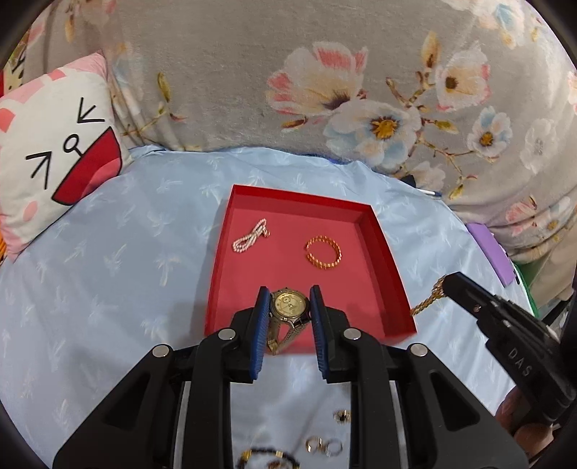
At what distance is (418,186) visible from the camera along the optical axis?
54.6 centimetres

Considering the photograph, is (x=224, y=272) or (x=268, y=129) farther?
(x=268, y=129)

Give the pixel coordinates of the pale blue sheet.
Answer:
(108, 260)

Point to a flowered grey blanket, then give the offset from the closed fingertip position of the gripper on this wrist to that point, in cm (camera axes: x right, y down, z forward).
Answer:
[324, 72], offset (6.6, -33.1, 19.5)

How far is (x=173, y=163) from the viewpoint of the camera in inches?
15.56

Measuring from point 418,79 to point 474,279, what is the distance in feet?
1.51

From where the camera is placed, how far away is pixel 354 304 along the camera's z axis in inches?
11.38

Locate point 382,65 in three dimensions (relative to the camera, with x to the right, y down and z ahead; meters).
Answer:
(0.173, -0.311, 0.296)

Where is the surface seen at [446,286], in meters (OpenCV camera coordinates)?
(0.123, 0.041, 0.137)

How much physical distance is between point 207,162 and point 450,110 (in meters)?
0.55

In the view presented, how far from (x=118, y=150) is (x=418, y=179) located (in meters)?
0.74

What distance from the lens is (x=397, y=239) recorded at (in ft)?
1.31

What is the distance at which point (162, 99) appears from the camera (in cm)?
34.9

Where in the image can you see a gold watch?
(290, 305)

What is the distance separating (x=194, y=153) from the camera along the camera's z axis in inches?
17.77

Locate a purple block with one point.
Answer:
(490, 252)

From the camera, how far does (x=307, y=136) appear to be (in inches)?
17.99

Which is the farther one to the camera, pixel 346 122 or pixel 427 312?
pixel 346 122

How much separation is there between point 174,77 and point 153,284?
1.253 ft

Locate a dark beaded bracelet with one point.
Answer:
[268, 458]

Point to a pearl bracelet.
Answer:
(251, 237)

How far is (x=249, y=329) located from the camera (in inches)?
3.03

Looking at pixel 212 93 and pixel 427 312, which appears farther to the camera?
pixel 212 93
